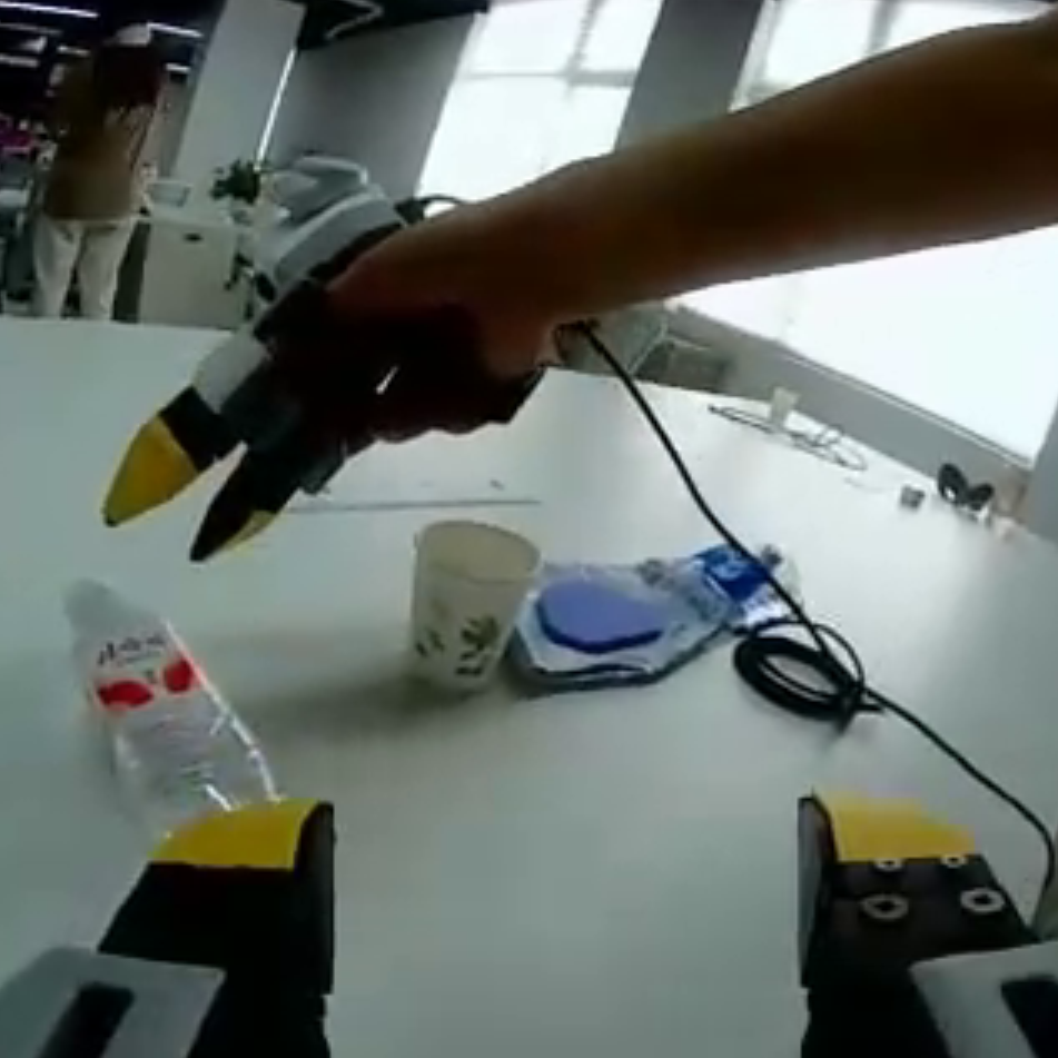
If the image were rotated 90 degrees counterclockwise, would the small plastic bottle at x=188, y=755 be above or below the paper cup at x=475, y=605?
below

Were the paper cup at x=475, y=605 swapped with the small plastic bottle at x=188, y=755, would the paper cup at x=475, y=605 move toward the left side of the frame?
yes

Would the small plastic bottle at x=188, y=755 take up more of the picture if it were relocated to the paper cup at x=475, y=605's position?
no

